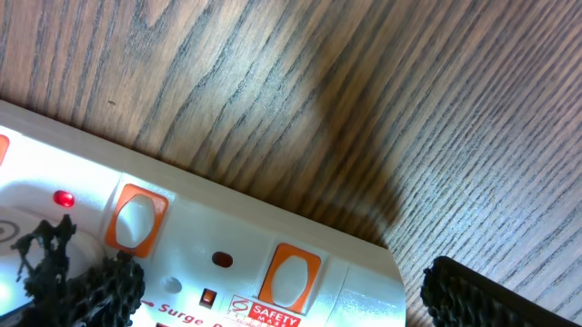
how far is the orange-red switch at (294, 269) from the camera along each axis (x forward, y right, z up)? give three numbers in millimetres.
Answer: (97, 2, -36)
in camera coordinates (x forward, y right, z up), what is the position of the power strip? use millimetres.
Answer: (97, -13, -34)
